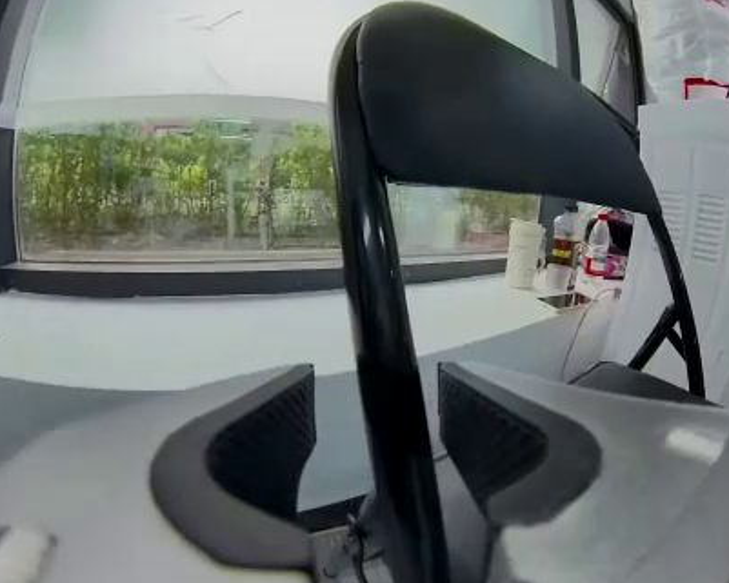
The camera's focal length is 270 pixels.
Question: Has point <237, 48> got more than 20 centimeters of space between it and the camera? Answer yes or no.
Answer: Yes.

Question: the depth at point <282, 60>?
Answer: That's 45.0 centimeters.

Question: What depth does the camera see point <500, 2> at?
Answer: That's 52.9 centimeters.

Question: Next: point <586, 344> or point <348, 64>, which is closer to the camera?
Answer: Pretty sure it's point <348, 64>.

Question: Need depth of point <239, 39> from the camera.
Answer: 39.9 centimeters or so.

